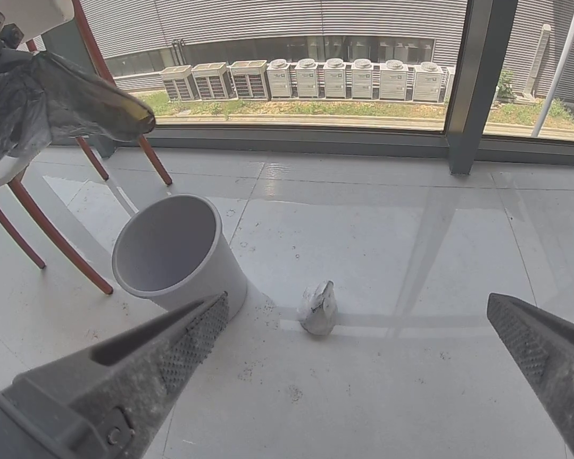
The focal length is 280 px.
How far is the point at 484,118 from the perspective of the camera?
0.586 metres

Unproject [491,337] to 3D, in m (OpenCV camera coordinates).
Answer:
(0.421, 0.262, 0.495)

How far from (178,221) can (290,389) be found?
0.416 meters

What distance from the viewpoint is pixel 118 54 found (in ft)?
2.979

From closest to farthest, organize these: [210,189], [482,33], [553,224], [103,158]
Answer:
[482,33], [553,224], [210,189], [103,158]

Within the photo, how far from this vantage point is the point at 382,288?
24.70 inches

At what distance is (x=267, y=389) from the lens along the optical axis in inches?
21.87

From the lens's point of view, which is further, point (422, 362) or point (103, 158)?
point (103, 158)

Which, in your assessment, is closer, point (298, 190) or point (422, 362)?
point (422, 362)

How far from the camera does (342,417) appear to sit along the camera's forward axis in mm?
495

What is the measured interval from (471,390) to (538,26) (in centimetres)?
96.0

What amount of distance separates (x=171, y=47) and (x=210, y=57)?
162 mm

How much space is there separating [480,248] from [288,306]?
50.4cm

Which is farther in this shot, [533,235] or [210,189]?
[210,189]

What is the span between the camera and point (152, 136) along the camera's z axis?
1111 millimetres

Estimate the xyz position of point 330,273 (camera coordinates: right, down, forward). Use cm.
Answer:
(10.1, 10.8, 67.8)

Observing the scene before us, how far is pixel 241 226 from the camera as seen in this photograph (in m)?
0.815

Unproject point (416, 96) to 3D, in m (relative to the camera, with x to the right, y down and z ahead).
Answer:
(0.405, -0.421, 0.747)

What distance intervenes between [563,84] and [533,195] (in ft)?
1.321

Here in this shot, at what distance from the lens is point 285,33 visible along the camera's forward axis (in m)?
0.705

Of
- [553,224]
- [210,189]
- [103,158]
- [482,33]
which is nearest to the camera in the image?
[482,33]

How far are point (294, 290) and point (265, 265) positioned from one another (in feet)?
0.344

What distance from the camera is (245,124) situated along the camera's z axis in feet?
3.365
